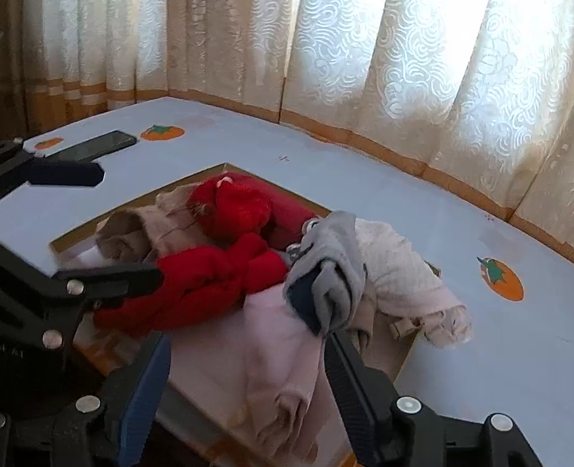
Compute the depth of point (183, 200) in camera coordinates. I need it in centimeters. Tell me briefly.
Point (183, 200) appears at a camera distance of 29.2 cm.
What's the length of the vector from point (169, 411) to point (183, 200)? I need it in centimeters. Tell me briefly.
As the crow flies, point (169, 411) to point (183, 200) is 18.1 cm.
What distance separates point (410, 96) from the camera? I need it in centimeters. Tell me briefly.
Point (410, 96) appears at a camera distance of 52.0 cm.
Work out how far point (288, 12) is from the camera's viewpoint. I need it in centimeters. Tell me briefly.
Point (288, 12) has a depth from the camera of 53.4 cm.
